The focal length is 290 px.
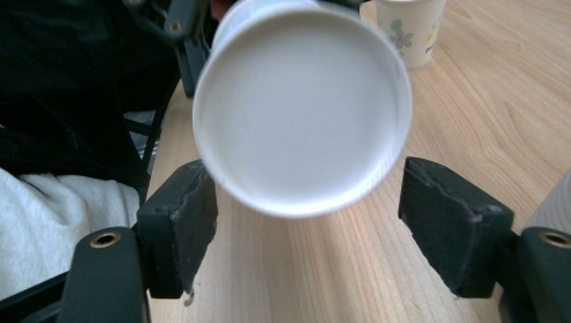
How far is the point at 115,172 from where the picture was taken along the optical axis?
369 millimetres

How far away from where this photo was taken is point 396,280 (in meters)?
0.19

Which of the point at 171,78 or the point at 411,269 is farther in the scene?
the point at 171,78

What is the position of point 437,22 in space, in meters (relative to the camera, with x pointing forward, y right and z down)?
(0.285, 0.149, -0.136)

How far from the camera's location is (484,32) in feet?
1.10

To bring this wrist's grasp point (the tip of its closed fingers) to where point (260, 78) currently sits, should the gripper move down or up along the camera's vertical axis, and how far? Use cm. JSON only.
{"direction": "up", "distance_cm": 2.7}

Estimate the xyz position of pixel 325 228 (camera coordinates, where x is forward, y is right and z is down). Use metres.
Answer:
(0.225, 0.031, 0.052)

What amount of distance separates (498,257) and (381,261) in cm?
14.5

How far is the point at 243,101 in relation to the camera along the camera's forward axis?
7.5cm

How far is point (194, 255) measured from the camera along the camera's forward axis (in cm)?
7.7

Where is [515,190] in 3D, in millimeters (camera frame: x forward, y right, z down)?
(210, 166, 21)

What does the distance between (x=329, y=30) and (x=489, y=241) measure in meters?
0.06

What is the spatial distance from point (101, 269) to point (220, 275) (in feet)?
0.58

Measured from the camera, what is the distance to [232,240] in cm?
23.8

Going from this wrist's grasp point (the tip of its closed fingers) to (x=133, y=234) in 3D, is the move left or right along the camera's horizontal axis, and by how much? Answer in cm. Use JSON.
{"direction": "left", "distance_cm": 4.3}

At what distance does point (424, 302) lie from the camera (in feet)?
0.58

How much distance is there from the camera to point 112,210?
12.07 inches

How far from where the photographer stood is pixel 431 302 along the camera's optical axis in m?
0.18

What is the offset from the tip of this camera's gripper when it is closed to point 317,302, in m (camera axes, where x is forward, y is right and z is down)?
(0.080, 0.012, 0.087)

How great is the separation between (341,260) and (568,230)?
124 mm

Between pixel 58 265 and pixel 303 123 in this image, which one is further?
pixel 58 265

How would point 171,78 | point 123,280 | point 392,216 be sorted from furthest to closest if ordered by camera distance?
1. point 171,78
2. point 392,216
3. point 123,280

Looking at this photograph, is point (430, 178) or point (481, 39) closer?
point (430, 178)

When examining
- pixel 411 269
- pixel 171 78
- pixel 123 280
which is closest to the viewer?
pixel 123 280

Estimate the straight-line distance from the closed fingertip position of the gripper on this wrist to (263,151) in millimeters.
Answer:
38

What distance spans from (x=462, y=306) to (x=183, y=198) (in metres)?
0.18

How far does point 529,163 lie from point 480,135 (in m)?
0.04
